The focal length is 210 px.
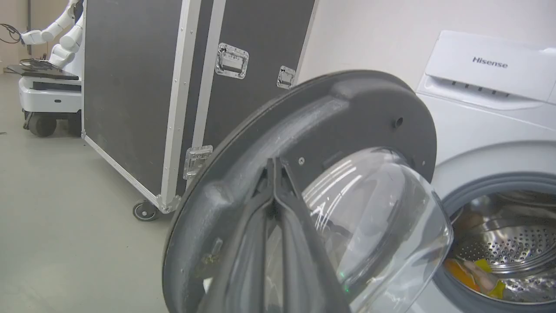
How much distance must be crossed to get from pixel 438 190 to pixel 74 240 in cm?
115.0

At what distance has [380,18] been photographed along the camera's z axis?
947mm

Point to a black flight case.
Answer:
(130, 87)

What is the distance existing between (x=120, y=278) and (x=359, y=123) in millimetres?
857

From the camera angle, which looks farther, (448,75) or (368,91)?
(448,75)

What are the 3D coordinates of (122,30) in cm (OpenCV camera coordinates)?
(-59.4, -46.1, 78.4)

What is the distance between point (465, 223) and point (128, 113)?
1.332 m

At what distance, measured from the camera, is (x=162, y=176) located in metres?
0.752

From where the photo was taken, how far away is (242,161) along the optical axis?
0.161 m

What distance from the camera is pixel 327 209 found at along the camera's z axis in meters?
0.197

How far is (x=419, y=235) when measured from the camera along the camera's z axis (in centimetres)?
25.0

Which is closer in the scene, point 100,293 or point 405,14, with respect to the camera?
point 100,293

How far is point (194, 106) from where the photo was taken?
2.327 feet

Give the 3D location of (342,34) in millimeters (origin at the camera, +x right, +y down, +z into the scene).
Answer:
(323, -584, 1053)

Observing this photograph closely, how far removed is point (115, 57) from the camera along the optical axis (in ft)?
2.752

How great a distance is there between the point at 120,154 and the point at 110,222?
29.2 centimetres

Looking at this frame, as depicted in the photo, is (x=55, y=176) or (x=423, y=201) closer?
(x=423, y=201)

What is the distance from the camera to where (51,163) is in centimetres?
114.3
